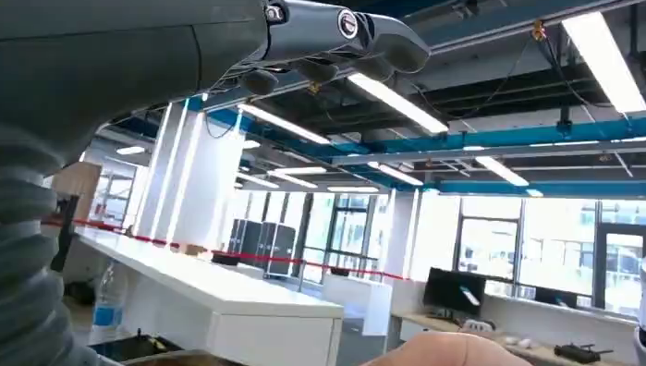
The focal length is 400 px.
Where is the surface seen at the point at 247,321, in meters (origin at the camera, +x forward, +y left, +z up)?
(0.494, 0.093, -0.169)

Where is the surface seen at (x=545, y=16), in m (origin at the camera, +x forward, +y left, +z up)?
(2.295, -1.296, 0.972)

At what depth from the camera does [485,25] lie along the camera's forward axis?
8.389 feet

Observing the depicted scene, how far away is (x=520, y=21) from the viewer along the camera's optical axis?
2397 mm

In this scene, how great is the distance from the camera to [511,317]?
8.465 ft

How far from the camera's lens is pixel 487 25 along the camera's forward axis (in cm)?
255.0

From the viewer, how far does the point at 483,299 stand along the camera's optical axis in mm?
2745

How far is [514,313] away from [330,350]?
7.934ft

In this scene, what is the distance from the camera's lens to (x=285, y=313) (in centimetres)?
53.0

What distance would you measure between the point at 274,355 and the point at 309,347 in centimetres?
5.8

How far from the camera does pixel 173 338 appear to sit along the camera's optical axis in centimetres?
89.9

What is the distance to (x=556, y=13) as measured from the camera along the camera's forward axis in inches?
88.69

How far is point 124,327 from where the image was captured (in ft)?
3.343

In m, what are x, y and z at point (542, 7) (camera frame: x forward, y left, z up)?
(2.323, -1.296, 1.033)
